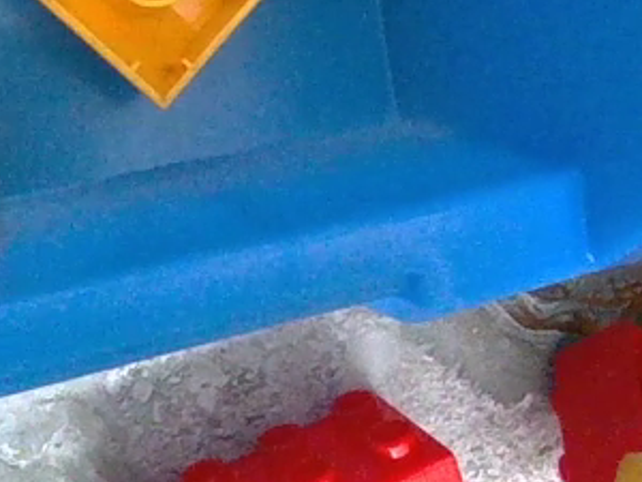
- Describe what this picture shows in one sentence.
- A blue plastic bin with a yellow-orange block in it sits on a mottled pale grey surface, with red toy bricks nearby.
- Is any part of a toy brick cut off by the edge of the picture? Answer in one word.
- Yes
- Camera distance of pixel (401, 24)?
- about 0.155 m
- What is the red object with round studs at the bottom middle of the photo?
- It is a toy building brick.
